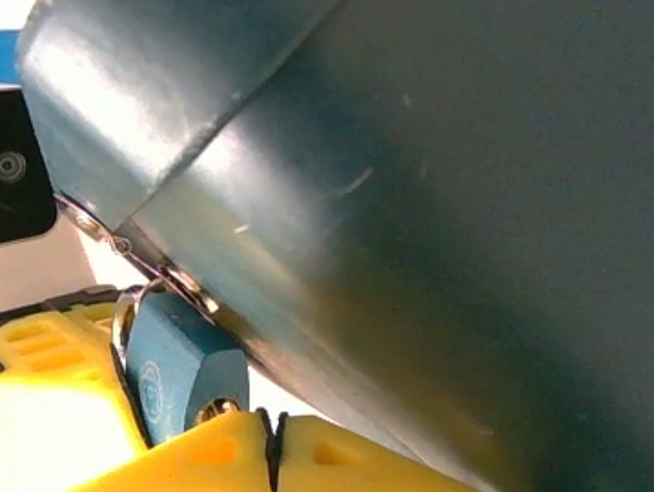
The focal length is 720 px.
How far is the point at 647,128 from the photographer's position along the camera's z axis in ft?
0.21

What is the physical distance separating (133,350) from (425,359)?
77 mm

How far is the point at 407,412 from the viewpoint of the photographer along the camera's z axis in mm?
76

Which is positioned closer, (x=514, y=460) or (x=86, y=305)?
(x=514, y=460)

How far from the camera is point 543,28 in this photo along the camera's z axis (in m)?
0.06

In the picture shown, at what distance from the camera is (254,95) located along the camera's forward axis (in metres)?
0.06

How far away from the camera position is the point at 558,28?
0.06 meters

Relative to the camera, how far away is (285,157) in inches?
2.42

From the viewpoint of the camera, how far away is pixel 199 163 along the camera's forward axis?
0.212ft

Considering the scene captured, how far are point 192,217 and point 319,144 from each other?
18 millimetres

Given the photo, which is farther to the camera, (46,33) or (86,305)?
(86,305)

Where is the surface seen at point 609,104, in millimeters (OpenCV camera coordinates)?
(24, -12, 63)

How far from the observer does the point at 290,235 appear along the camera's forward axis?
6.6cm

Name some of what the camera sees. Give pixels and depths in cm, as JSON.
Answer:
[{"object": "tiny blue padlock", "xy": [168, 369], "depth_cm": 12.3}]

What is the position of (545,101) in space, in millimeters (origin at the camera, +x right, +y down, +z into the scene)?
(19, -12, 62)

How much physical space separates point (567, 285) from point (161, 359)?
0.265 ft

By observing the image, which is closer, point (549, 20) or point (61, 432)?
point (549, 20)
